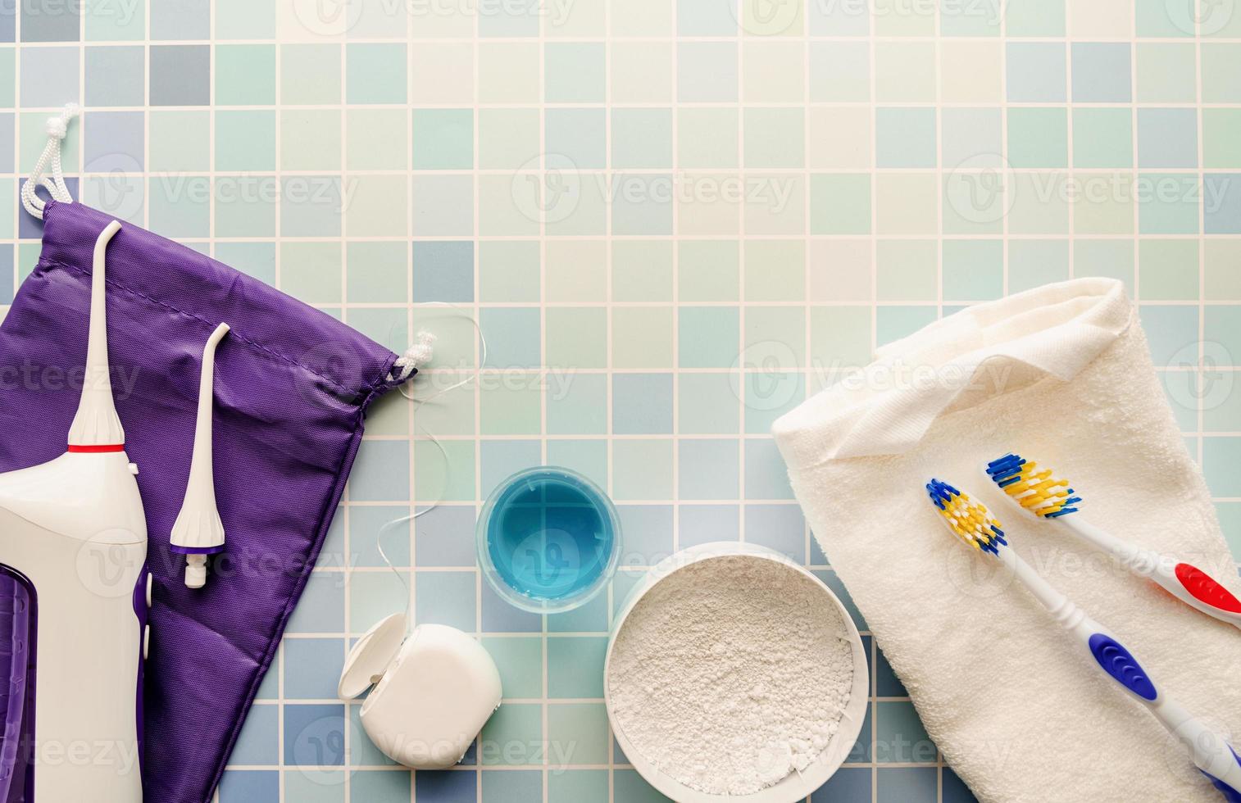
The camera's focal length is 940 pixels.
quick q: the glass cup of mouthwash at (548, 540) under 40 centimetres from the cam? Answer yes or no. Yes.
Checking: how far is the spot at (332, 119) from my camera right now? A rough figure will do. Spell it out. Thirty-three centimetres.
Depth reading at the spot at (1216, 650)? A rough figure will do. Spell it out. Thirty-one centimetres.
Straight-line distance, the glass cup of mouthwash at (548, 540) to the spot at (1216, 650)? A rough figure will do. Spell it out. Twenty-two centimetres.
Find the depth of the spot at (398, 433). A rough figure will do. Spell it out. Thirty-three centimetres.
